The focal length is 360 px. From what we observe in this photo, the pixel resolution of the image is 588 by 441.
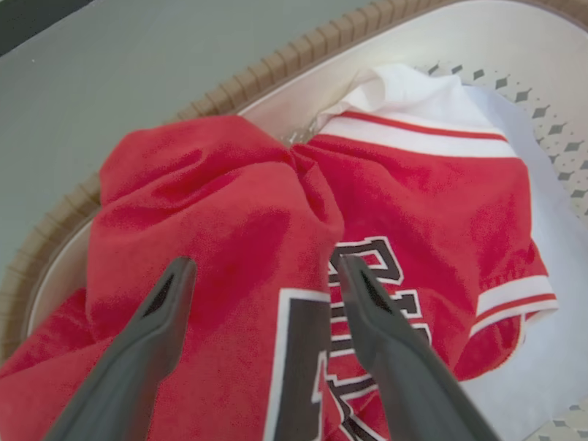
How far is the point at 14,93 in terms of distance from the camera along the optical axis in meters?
0.291

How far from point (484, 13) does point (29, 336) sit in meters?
0.233

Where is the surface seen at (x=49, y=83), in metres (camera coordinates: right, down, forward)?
(-0.214, -0.121, 0.296)

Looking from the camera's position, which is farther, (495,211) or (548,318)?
(548,318)

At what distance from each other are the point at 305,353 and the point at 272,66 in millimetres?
107

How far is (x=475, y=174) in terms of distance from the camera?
7.26 inches

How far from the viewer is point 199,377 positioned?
0.095 metres

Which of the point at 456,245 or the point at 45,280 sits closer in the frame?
the point at 45,280

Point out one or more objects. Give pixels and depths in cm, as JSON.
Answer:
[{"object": "red fabric", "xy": [223, 201], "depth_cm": 10.7}]

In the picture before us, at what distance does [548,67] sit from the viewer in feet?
0.617

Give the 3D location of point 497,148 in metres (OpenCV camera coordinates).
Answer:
(0.103, -0.036, 0.192)

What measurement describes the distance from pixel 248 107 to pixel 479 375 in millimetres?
176

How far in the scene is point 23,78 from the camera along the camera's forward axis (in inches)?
11.60

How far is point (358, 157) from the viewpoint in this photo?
0.578 ft

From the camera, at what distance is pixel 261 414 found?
8.8 cm

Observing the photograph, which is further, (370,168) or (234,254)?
(370,168)

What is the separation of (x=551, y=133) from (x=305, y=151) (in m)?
0.141

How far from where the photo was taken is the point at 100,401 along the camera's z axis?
60 mm
